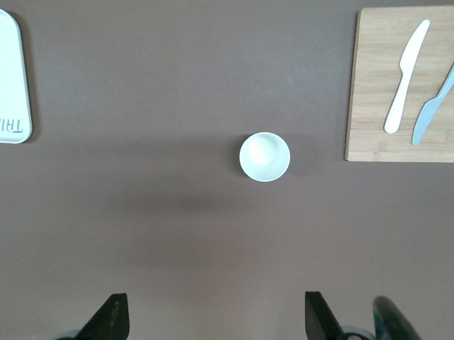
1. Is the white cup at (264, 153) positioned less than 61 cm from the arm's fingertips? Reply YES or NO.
YES.
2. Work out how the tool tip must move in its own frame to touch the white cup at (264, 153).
Right: 6.3 cm, then up: 7.7 cm, then forward: 37.1 cm.
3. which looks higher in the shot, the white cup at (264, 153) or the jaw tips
The white cup at (264, 153).
